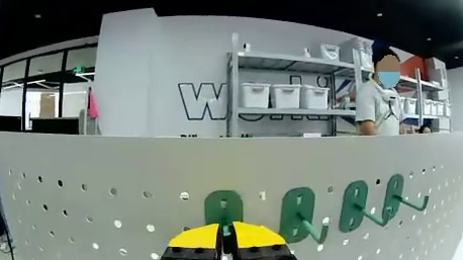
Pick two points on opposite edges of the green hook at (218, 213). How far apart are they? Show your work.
Real size ≈ 2.5 cm
Edges: (204, 213), (242, 213)
Size in pixels = 242 - 204 = 38 px
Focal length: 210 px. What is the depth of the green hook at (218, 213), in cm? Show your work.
Depth = focal length × real size / size in pixels = 210 × 2.5 / 38 = 13.8 cm
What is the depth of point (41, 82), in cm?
295.7
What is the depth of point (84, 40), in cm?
289.9
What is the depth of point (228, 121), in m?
2.618
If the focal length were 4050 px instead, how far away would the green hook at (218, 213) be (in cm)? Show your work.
Depth = focal length × real size / size in pixels = 4050 × 2.5 / 38 = 266.4 cm
